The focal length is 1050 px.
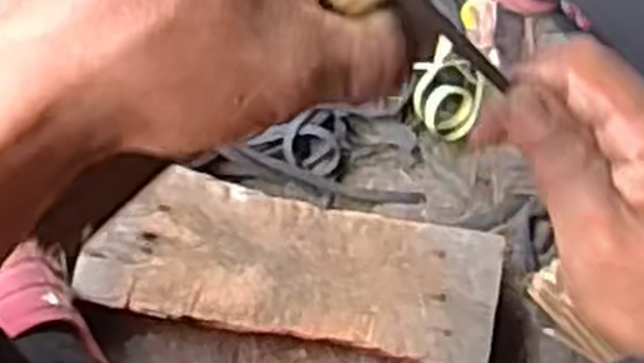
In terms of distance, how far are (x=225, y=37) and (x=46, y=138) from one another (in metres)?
0.05

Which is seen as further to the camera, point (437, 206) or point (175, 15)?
point (437, 206)

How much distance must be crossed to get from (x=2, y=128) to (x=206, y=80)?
0.179 feet

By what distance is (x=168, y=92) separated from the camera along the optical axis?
11.13 inches

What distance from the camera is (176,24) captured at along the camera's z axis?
27.7 cm

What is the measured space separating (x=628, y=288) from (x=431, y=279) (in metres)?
0.43

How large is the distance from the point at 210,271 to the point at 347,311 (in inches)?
4.07

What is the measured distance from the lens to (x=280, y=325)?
2.485 ft

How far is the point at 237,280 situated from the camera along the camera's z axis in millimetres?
752

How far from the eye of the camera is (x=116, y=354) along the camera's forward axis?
2.507 ft

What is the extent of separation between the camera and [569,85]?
35.4 cm

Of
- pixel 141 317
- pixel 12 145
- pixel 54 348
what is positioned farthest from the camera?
pixel 141 317

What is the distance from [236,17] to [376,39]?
0.05m

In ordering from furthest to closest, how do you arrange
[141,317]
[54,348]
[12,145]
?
1. [141,317]
2. [54,348]
3. [12,145]

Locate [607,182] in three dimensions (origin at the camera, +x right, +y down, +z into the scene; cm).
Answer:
(9.8, 0.1, 35.8)

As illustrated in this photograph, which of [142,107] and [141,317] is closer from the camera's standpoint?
[142,107]

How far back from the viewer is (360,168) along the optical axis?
82.5cm

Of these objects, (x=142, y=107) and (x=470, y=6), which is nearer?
(x=142, y=107)

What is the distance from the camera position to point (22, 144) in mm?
271

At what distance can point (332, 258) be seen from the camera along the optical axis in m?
0.77

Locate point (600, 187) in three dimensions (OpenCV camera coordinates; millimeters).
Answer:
(95, 2, 357)

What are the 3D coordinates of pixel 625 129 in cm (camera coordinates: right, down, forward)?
(10.1, -1.7, 35.0)
